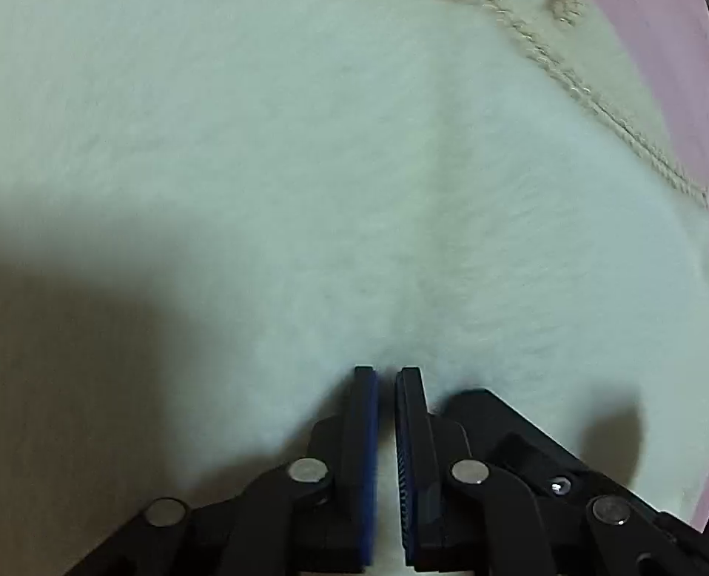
Question: Between the surface at 369,372 and the surface at 159,101, what's closest to the camera? Reply in plain English.
Answer: The closer one is the surface at 159,101.

Question: how far is the surface at 369,372 from the point at 172,86 in real life
A rough figure will do. Reply in plain English.
Answer: They're about 9 cm apart.

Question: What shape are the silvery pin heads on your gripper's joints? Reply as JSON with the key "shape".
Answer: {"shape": "round"}

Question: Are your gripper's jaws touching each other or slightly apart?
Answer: They are slightly apart, with a narrow gap between them.

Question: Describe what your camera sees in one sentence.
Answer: My black gripper is over a pale, fuzzy piece of fabric with a stitched edge, and a pink surface shows at the right side.

Question: Depth reading at the point at 172,86? A rough figure will do. Reply in plain English.
Answer: About 10 cm.

Question: Which is further into the scene, the surface at 525,258 or the surface at 297,212? Reply in plain English.
Answer: The surface at 525,258 is the farther one.

